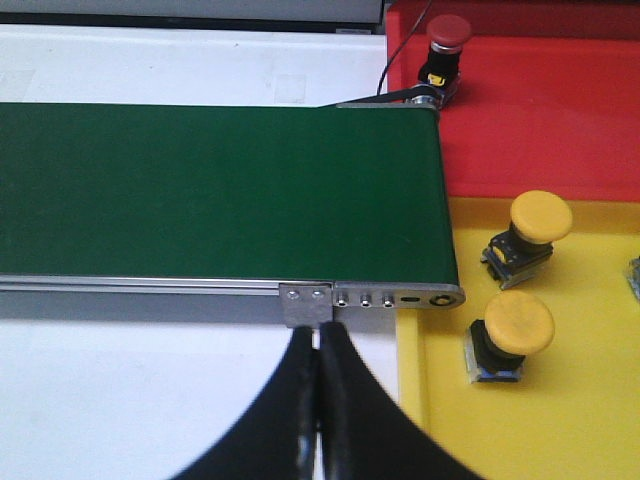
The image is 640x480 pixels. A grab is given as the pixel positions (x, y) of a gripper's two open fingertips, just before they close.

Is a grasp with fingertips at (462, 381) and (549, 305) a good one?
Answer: Yes

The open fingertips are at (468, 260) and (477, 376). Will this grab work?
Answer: No

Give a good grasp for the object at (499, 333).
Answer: [[464, 306], [548, 374]]

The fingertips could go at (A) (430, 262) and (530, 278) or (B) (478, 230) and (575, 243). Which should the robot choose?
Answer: B

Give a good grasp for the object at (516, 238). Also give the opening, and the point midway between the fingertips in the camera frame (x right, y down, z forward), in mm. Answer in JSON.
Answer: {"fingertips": [[486, 216], [569, 261]], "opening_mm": 60, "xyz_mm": [144, 7, 340]}

